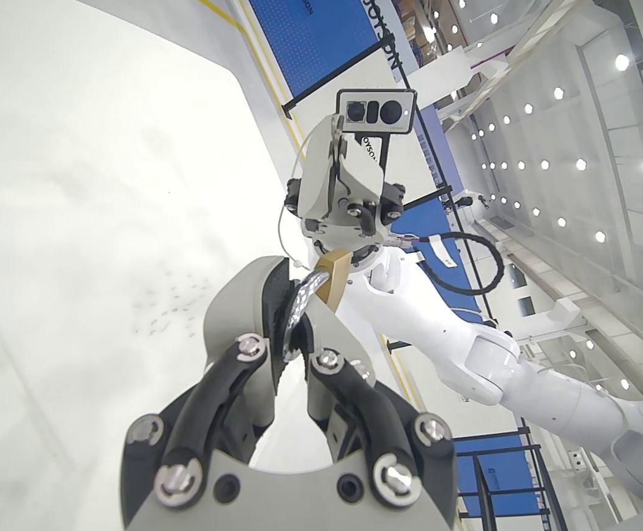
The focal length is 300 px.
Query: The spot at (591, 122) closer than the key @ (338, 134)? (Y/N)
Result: N
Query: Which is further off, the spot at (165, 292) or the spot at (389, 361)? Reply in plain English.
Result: Looking at the spot at (165, 292) and the spot at (389, 361), the one further back is the spot at (389, 361).
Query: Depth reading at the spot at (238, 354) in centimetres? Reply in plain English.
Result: The z-distance from the camera to the spot at (238, 354) is 8.7 centimetres.
